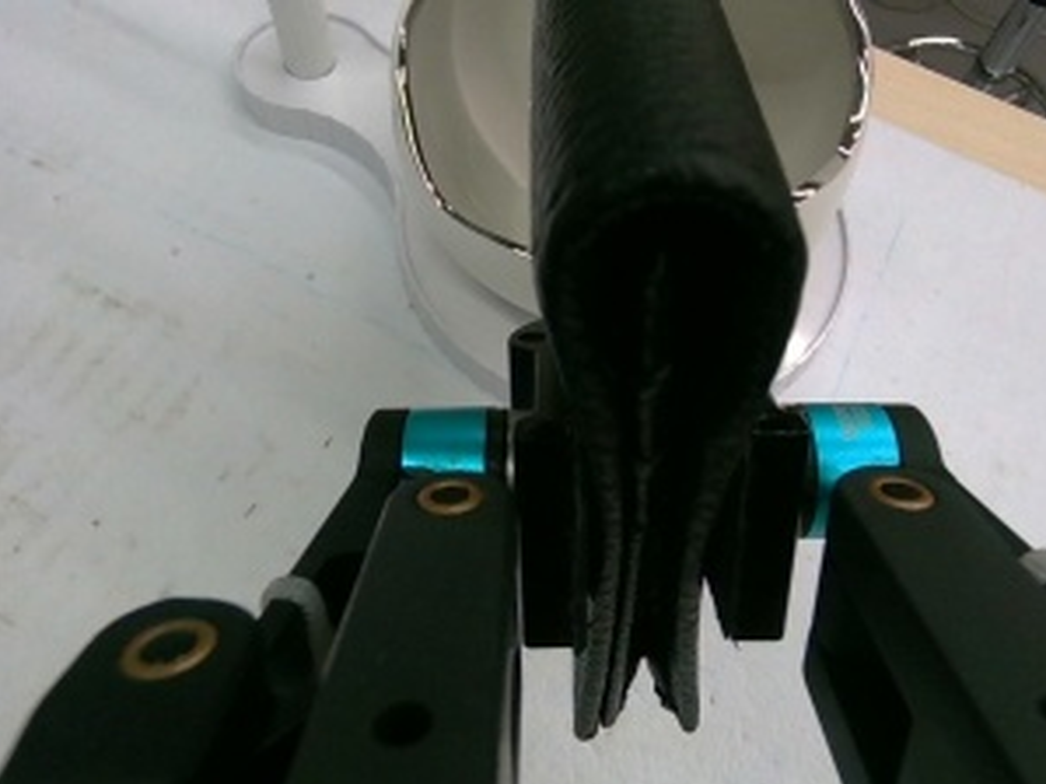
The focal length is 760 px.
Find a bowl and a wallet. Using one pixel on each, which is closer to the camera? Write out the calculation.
Bowl: pixel (453, 141), depth ~ 22.4 cm
Wallet: pixel (662, 295), depth ~ 6.2 cm
Comparison: 6.2 < 22.4
Closer: wallet
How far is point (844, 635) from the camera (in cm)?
7.7
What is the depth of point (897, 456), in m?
0.088
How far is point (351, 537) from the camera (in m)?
0.081
